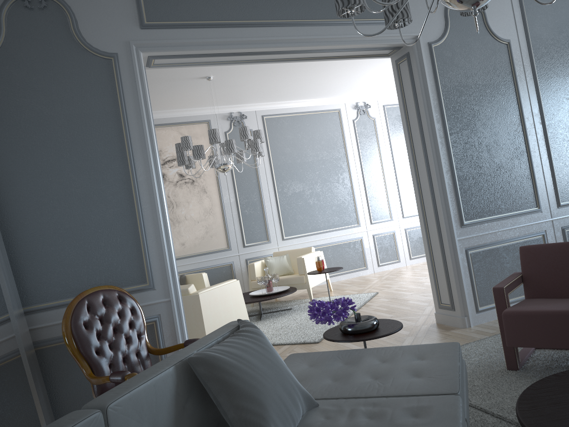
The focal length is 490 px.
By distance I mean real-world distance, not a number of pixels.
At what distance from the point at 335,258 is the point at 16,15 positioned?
5.43m

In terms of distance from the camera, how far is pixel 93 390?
2425 mm

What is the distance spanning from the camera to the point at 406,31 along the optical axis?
3729mm

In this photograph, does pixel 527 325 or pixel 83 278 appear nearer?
pixel 527 325

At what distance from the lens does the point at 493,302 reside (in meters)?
3.78

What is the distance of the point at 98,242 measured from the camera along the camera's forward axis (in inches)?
112

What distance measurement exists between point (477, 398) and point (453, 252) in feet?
4.90

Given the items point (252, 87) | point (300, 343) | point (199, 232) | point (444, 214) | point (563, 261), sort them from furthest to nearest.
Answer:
1. point (199, 232)
2. point (252, 87)
3. point (300, 343)
4. point (444, 214)
5. point (563, 261)

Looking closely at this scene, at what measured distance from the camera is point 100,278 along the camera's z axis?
284 cm

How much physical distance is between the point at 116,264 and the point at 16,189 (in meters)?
0.68

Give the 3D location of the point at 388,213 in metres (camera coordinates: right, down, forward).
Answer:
(1.63, 0.14, 7.74)

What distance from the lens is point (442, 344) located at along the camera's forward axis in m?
2.13

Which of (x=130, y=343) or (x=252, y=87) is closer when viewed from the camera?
(x=130, y=343)

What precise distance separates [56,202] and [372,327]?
73.9 inches

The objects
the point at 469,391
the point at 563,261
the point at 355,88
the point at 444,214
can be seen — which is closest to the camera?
the point at 469,391

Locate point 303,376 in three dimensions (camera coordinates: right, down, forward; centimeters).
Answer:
(8, 71, 203)

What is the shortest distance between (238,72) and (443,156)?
2.72 metres

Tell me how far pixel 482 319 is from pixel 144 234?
2.55 metres

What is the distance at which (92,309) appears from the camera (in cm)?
254

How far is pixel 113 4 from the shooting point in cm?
300

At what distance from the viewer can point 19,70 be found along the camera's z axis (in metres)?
2.80

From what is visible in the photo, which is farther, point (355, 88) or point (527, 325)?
point (355, 88)

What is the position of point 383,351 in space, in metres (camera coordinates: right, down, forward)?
(0.44, 0.65, 2.18)
